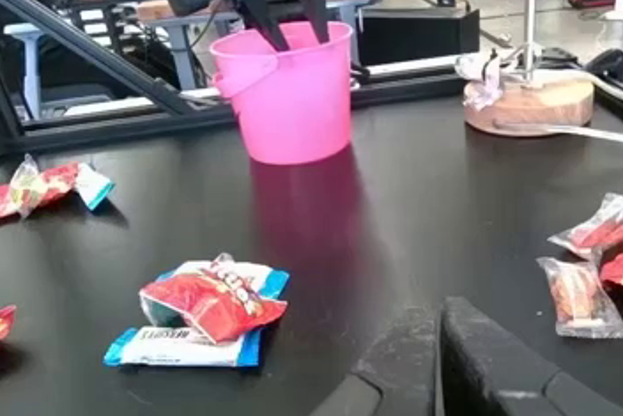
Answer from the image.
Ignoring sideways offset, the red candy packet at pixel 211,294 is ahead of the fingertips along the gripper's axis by 0.216 meters.
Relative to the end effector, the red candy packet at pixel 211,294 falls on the left.
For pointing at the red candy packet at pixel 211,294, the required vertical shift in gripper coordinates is down.
